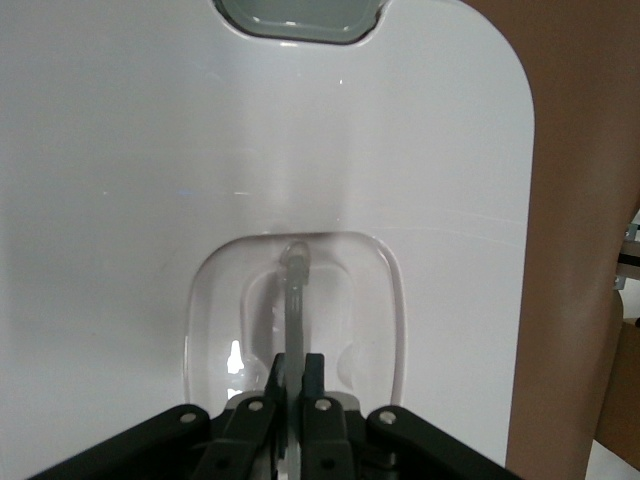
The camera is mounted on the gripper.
Of the point at (449, 106) and the point at (568, 265), the one nearer the lens is the point at (449, 106).
Seen from the camera, the point at (531, 60) lies at a depth of 36.7 cm.
From the look of it, the point at (432, 245) is 17.8 cm from the camera.
